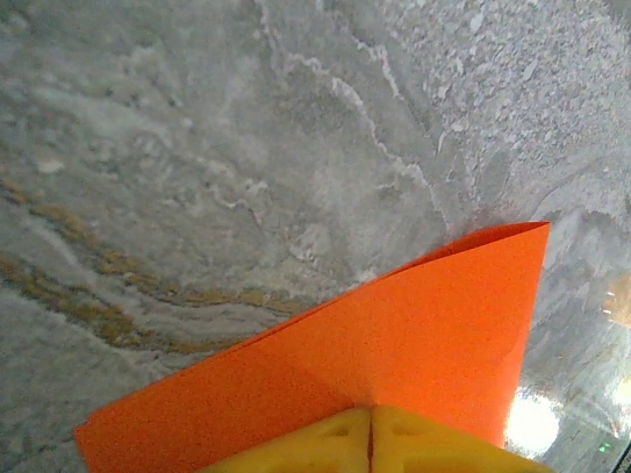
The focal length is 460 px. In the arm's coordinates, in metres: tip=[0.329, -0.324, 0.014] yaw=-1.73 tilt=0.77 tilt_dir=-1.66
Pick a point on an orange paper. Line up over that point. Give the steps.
Orange paper: pixel (428, 339)
Spot straight below the gripper: (364, 429)
Gap right in the image ~ 0.016 m
Gap up in the image ~ 0.016 m
Image right, in the arm's axes = (cos(yaw), sin(yaw)) = (cos(-1.73), sin(-1.73)) = (-0.159, -0.987)
Image up, in the arm's axes = (-sin(yaw), cos(yaw)) = (0.987, -0.159)
Move = gap right * image right + gap up * image up = 0.016 * (-0.159, -0.987) + 0.016 * (0.987, -0.159) = (0.013, -0.018) m
Goal = tip + move = (0.329, -0.324) + (0.013, -0.018) = (0.342, -0.342) m
Distance to move = sqrt(0.013**2 + (-0.018)**2) = 0.022 m
Already lined up (within 0.02 m)? 0.022 >= 0.02, so no
